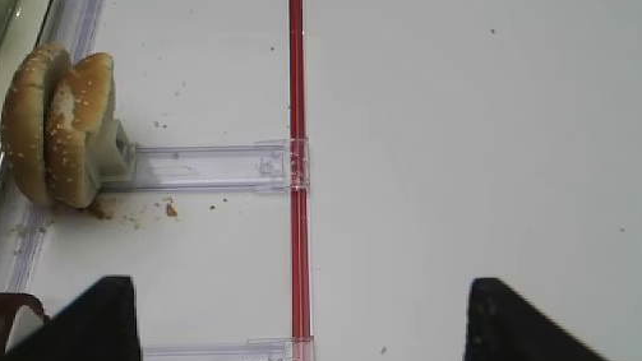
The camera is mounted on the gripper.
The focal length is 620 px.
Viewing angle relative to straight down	34°
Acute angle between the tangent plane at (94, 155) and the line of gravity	16°
